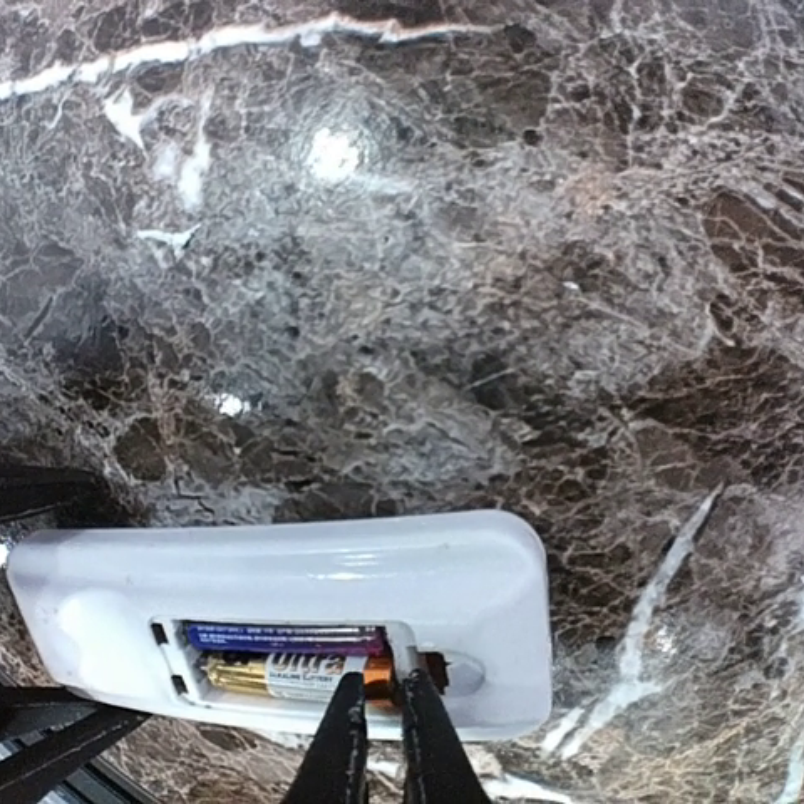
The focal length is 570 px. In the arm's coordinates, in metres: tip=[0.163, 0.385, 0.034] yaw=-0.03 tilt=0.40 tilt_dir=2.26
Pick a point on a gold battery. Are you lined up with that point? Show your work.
Gold battery: pixel (304, 677)
Spot straight below the gripper: (415, 630)
Offset right in the picture ≈ -0.018 m
Offset up in the picture ≈ -0.003 m
Picture right, in the arm's axes = (cos(yaw), sin(yaw)) = (cos(-0.03), sin(-0.03)) = (1.000, -0.030)
Picture up, in the arm's axes = (-sin(yaw), cos(yaw)) = (0.030, 1.000)
Move = offset right × picture right + offset up × picture up = -0.018 × (1.000, -0.030) + (-0.003) × (0.030, 1.000) = (-0.018, -0.002) m
Goal = tip + move = (0.163, 0.385) + (-0.018, -0.002) = (0.145, 0.383) m
Length of the move = √((-0.018)² + (-0.002)²) = 0.018 m
Lined up (within 0.02 m)? 0.018 < 0.02, so yes
